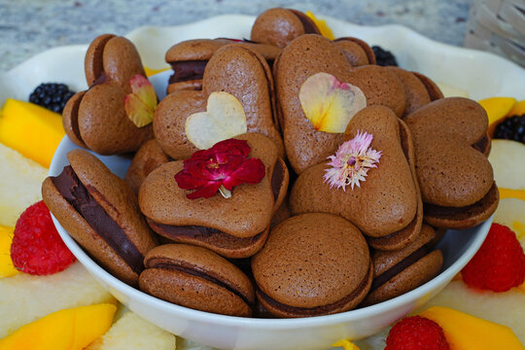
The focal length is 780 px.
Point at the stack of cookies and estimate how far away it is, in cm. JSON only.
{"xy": [268, 172], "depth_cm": 26.2}
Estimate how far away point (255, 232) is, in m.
0.25
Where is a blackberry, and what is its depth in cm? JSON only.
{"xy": [52, 96], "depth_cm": 37.5}
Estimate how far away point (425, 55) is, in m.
0.41
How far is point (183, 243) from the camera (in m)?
0.25
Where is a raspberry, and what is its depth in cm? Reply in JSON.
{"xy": [39, 243], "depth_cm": 29.3}
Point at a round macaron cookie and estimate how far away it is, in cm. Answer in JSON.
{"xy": [100, 215], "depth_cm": 25.6}
